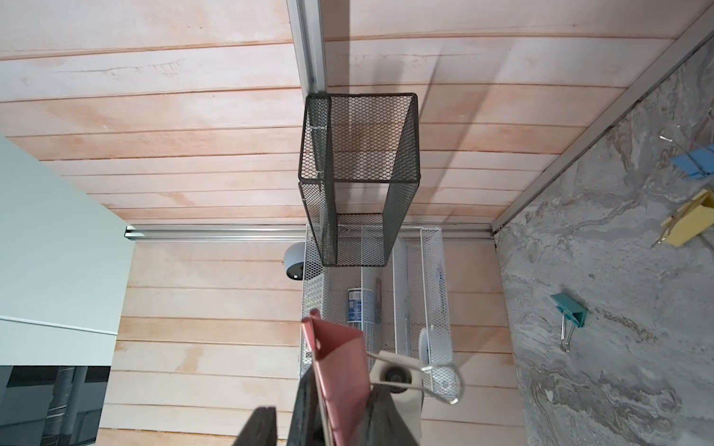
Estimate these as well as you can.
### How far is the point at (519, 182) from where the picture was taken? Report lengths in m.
0.647 m

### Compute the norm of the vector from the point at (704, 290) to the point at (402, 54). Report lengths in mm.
375 mm

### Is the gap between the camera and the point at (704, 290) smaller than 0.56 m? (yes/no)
Yes

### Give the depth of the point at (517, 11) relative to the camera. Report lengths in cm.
36.3 cm

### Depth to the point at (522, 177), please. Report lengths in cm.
63.4 cm

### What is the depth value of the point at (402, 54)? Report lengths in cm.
40.3 cm

